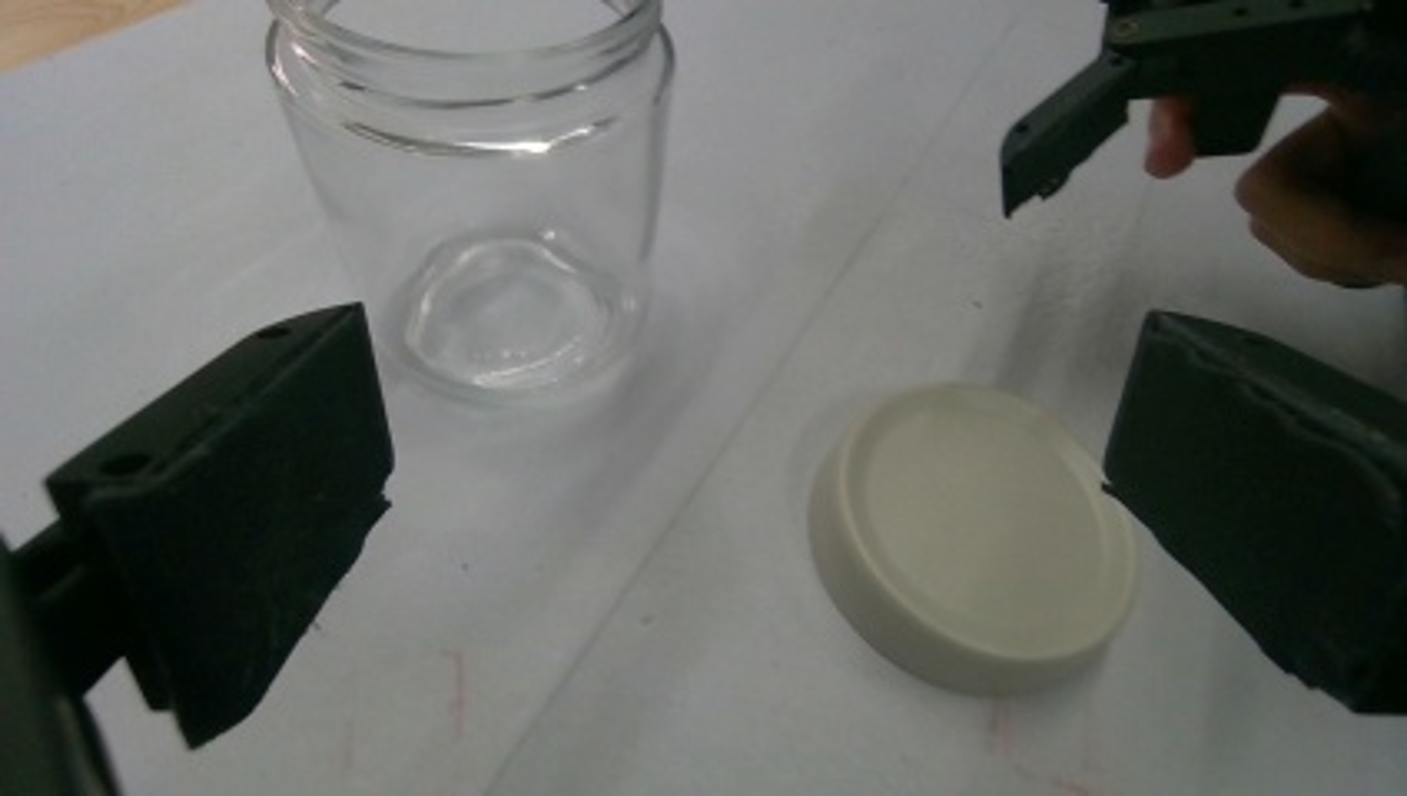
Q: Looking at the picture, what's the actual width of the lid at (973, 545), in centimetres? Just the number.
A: 7.8
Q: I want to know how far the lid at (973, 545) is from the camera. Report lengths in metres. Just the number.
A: 0.179
